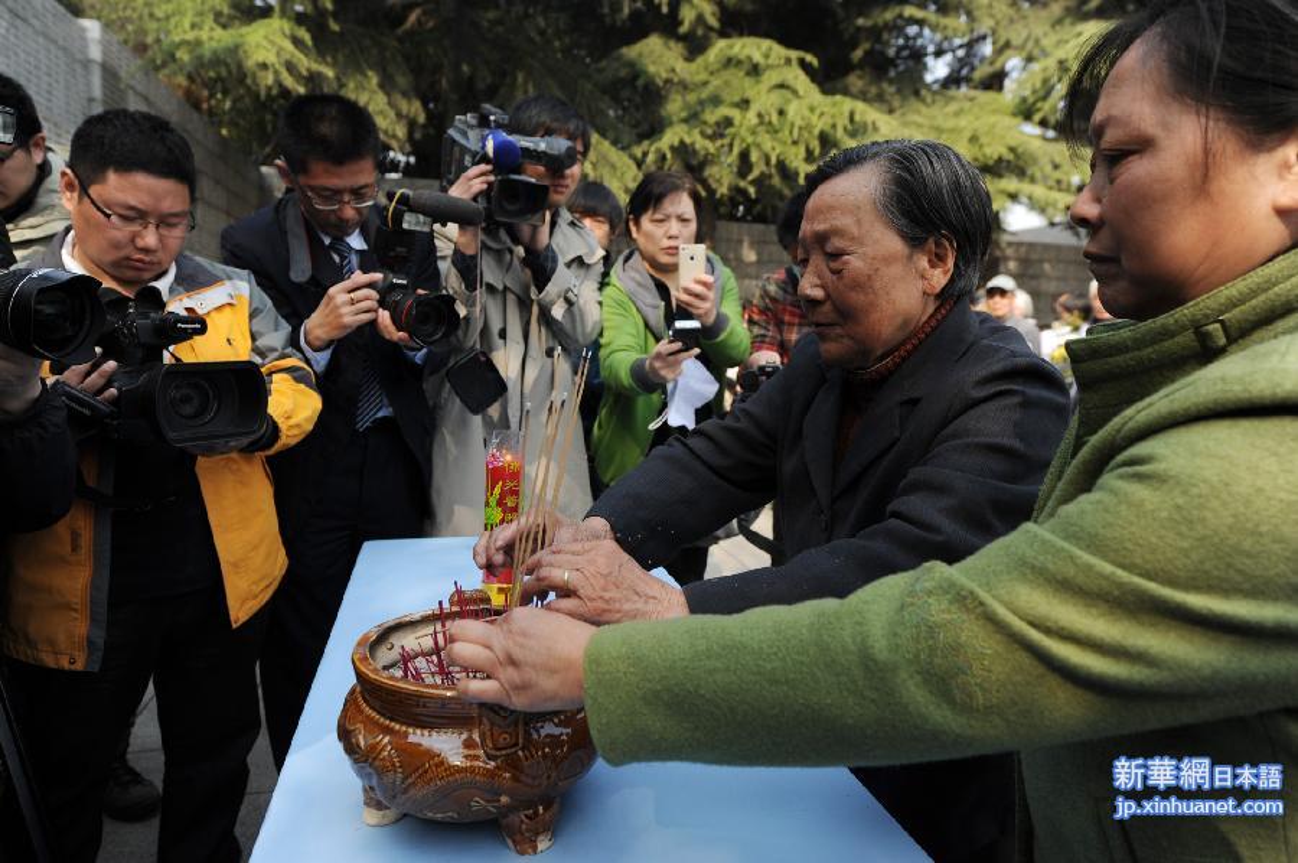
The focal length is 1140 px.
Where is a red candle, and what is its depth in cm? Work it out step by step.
Pixel: (501, 502)
Opposite edges: (496, 603), (505, 432)
Size in pixels = √((505 - 496)² + (603 - 432)²) = 171 px
True size ≈ 23.0 cm
Depth = focal length · true size / size in pixels = 1140 · 23.0 / 171 = 153.3 cm
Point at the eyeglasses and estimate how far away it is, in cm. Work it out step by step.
Pixel: (137, 221)
Opposite edges: (72, 175), (188, 234)
Size in pixels = √((188 - 72)² + (234 - 175)²) = 130 px
True size ≈ 17.9 cm
Depth = focal length · true size / size in pixels = 1140 · 17.9 / 130 = 157.0 cm
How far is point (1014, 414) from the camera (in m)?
1.204
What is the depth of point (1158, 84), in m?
0.883
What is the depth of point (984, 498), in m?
1.155
